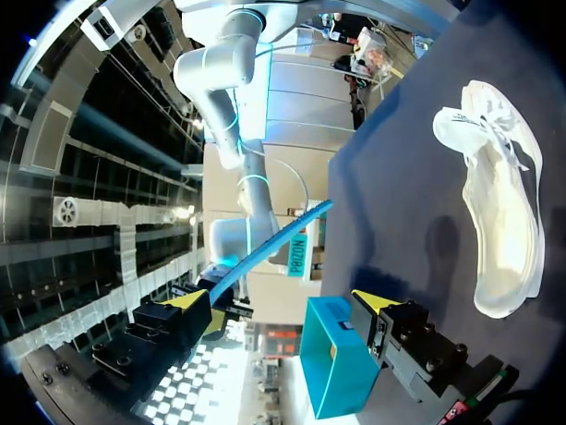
Estimate how far from the lens the spot at pixel (204, 180) is. (in m) Tell me briefly. -> About 2.16 m.
Depth to the spot at pixel (331, 146), please. (in m) Answer in a sentence. -> I'd say 2.25 m.
Find the depth of the spot at pixel (232, 61). (in m) Answer in a sentence. -> Its depth is about 0.31 m.
If I'm looking through this camera, how far away is the spot at pixel (254, 296) in m? Answer in a sentence. -> Its depth is about 2.48 m.
Okay, the spot at pixel (184, 191) versus the spot at pixel (448, 221): which one's closer to the camera? Tell me briefly. -> the spot at pixel (448, 221)
If I'm looking through this camera, how far away is the spot at pixel (119, 206) in m? Answer in a sentence. -> It's about 3.23 m away.
